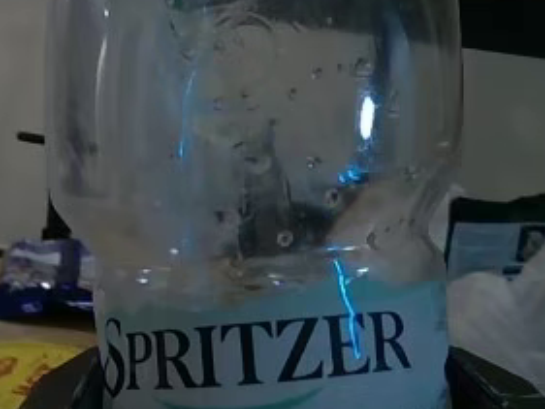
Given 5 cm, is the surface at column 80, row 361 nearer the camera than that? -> no
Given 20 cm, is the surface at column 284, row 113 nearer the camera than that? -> yes
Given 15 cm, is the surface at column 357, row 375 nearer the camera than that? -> yes
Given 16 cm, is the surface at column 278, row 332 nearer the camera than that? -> yes
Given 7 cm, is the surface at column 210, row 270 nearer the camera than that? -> no
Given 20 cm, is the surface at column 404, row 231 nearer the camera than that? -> yes
